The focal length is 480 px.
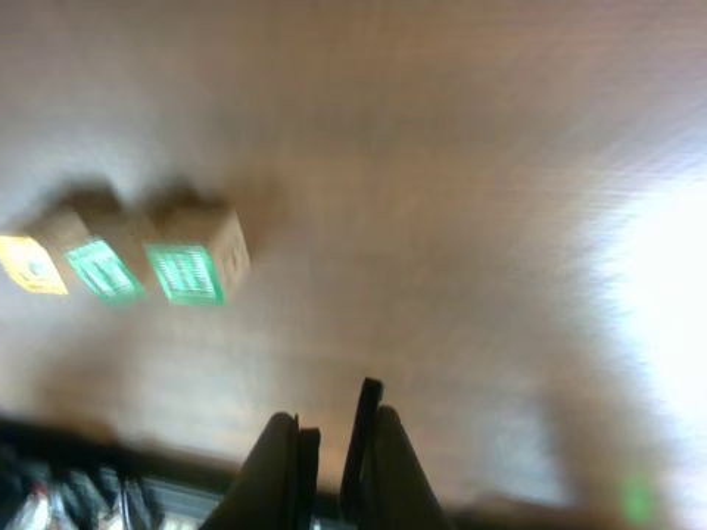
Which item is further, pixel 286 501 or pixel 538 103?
pixel 538 103

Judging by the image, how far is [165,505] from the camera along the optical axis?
1.264 ft

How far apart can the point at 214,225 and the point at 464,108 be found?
0.107 metres

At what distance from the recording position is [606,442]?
0.245m

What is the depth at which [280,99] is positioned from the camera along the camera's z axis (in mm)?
169

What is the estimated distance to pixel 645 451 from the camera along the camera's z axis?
24.2cm

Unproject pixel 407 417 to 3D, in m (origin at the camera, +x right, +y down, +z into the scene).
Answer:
(0.029, 0.084, 0.267)

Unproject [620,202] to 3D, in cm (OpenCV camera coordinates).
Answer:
(8.9, -2.1, 17.0)

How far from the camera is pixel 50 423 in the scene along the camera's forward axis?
1.242ft

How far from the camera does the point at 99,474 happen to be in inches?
14.48

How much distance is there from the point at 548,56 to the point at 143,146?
15.3 centimetres

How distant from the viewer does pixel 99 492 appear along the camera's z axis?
1.224 feet

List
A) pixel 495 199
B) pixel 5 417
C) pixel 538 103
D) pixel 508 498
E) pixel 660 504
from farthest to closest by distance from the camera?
pixel 5 417, pixel 508 498, pixel 660 504, pixel 495 199, pixel 538 103

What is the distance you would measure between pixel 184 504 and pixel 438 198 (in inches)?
13.40

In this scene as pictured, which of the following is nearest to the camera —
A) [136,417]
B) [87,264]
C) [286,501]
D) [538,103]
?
[286,501]

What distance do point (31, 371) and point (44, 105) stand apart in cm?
23.3

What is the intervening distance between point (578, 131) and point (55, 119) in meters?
0.203

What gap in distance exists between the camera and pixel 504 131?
16.2 cm

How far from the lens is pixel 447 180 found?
0.177m

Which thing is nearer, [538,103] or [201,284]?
[538,103]

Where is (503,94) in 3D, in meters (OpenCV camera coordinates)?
(0.046, -0.053, 0.155)

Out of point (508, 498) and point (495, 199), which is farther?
point (508, 498)

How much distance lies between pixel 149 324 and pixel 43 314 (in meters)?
0.081
